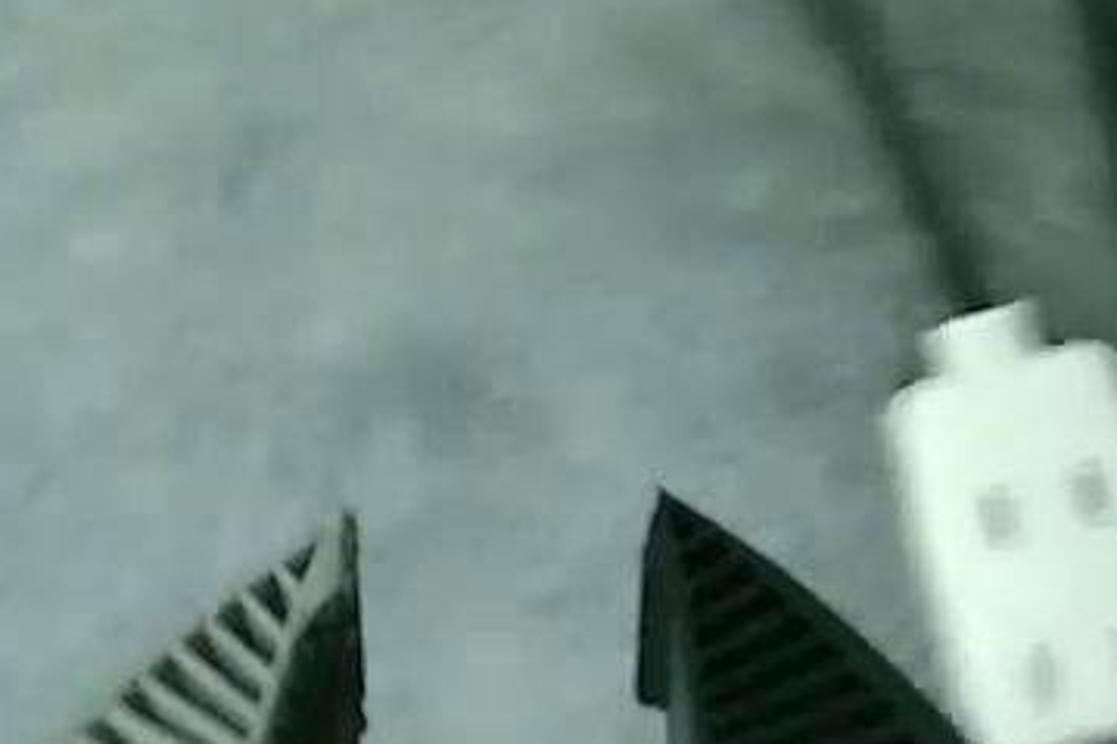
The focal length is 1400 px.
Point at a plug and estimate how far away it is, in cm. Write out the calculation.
Position in the image: (1053, 565)
Edge pixels: (981, 311), (1100, 740)
Size in pixels = √((1100 − 981)² + (740 − 311)²) = 445 px
Real size ≈ 6.0 cm
Distance = focal length × real size / size in pixels = 1400 × 6.0 / 445 = 18.9 cm
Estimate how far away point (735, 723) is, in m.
0.099
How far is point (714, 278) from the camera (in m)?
0.218
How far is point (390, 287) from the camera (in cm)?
22.5
